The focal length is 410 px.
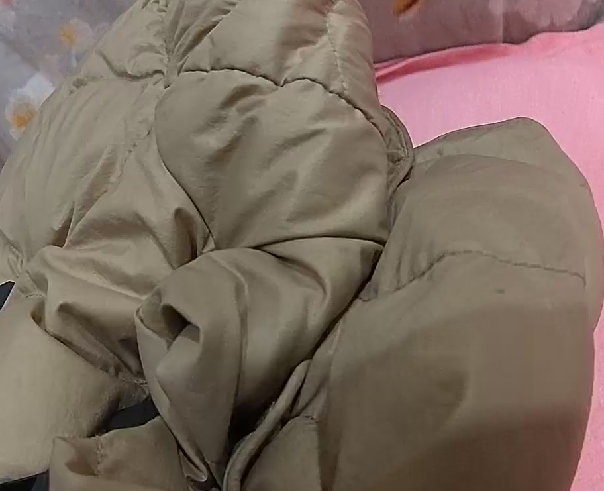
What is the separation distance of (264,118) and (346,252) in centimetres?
3.7

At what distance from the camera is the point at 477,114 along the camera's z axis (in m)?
0.32

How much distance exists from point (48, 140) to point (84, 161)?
4.5 cm

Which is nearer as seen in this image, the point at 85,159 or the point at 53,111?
the point at 85,159

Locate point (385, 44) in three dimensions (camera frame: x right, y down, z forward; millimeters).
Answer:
(103, -228, 424)

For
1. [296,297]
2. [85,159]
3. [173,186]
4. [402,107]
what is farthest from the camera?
[402,107]

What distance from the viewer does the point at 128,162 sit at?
0.11 m

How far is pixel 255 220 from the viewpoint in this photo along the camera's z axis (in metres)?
0.09

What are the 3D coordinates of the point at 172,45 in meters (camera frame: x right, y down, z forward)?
(-0.044, -0.074, 0.133)

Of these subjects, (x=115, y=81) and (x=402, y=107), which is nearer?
(x=115, y=81)

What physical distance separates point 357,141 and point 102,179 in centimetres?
7.9

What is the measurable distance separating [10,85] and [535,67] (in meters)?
0.70

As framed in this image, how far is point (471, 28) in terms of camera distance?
0.39m

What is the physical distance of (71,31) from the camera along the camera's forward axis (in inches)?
17.02

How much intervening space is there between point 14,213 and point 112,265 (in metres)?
0.09

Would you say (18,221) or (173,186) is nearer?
(173,186)

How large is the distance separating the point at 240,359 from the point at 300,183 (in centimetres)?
4.0

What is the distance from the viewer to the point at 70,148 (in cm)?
13.7

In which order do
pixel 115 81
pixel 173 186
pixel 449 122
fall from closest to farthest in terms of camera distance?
pixel 173 186 < pixel 115 81 < pixel 449 122

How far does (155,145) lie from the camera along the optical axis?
0.11 metres

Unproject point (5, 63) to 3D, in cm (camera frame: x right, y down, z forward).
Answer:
(-43.0, -29.1, 46.0)

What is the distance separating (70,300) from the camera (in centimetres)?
9.5

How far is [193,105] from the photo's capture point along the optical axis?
106mm
